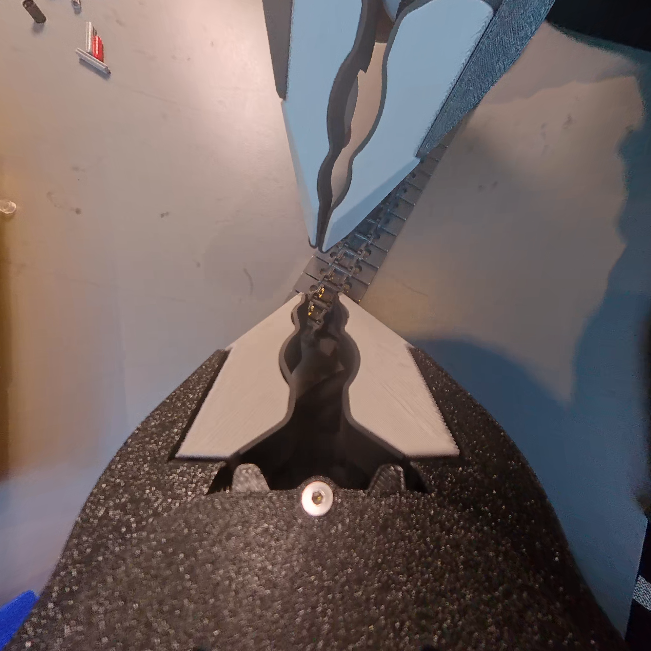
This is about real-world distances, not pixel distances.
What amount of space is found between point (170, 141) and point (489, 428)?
22.6cm

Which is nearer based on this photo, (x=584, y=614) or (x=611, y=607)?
(x=584, y=614)

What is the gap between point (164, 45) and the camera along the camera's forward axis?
7.27 inches

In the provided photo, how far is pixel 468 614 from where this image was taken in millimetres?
39

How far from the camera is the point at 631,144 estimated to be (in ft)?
0.610

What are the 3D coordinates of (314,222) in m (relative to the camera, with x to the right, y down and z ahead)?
(-0.005, -0.052, 0.139)

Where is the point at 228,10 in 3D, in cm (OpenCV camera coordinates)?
(-6.8, -22.1, 19.2)

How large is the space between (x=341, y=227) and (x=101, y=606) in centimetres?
14.0

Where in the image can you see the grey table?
(158, 246)

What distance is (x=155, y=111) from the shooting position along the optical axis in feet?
0.579

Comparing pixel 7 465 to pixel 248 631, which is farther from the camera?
pixel 7 465

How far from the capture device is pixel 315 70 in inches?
3.95

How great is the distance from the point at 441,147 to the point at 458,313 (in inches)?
4.43

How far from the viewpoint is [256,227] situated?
16.7cm

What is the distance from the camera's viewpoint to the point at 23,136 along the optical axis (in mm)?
169

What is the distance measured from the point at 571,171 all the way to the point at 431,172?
0.095m

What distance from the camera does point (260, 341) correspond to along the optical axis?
0.325 feet

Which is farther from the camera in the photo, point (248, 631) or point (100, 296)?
point (100, 296)
